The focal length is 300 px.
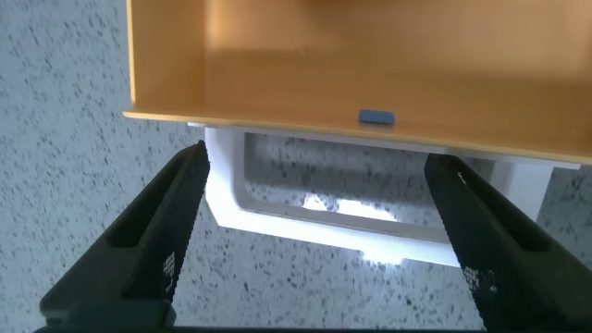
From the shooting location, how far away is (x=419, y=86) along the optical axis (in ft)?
0.447

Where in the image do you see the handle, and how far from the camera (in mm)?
[370,227], 140 mm

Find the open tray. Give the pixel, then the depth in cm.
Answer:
(324, 83), 14.3 cm

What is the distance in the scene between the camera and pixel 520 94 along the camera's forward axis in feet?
0.426

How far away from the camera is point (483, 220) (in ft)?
0.265

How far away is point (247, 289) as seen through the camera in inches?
8.23

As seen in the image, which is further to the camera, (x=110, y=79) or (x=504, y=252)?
(x=110, y=79)

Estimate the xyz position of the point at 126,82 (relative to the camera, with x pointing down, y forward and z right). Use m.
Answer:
(-0.055, 0.190, -0.107)

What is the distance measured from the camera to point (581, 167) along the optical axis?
0.149 meters

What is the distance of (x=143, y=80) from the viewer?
0.399 feet

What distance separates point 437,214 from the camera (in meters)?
0.169

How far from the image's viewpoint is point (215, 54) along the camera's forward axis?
5.95 inches

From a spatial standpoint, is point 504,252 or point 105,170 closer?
point 504,252

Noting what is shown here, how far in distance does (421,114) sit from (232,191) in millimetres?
96

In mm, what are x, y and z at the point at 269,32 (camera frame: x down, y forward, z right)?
(-66, 145, -12)

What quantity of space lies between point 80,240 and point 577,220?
32.4cm

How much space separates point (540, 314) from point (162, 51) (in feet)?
0.490

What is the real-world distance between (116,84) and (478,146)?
20.4 cm

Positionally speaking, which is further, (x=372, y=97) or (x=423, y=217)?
(x=423, y=217)
